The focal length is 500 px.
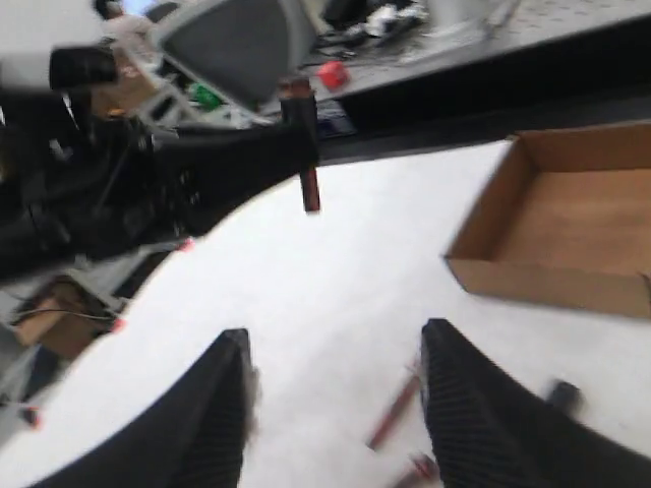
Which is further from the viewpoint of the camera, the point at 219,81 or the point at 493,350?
the point at 219,81

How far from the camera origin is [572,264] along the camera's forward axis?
1.295ft

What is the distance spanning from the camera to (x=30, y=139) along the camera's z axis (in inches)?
9.65

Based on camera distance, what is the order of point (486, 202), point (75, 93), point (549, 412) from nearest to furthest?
point (549, 412), point (75, 93), point (486, 202)

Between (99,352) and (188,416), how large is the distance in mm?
724

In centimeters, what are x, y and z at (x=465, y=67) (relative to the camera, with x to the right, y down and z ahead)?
(18.4, -21.0, 68.2)

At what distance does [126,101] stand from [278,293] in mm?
2526

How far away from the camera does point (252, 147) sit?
0.269m

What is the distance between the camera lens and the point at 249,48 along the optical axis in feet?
4.408

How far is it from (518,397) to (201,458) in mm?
55

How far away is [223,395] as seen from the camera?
100 millimetres

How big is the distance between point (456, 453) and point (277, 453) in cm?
34.7

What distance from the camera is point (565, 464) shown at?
67 millimetres

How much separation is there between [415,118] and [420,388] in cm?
50.5

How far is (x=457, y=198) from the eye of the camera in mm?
538

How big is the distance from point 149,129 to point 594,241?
342mm

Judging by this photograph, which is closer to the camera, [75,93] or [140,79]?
[75,93]

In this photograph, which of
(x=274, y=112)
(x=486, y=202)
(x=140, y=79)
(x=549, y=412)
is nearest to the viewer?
(x=549, y=412)

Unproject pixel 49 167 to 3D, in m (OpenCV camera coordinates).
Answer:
(-0.138, -0.027, 0.248)

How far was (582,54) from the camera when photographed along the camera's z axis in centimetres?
57.6

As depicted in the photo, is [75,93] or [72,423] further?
[72,423]

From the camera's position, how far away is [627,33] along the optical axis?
53.3 cm

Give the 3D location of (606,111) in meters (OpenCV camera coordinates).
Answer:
(0.296, -0.119, 0.539)
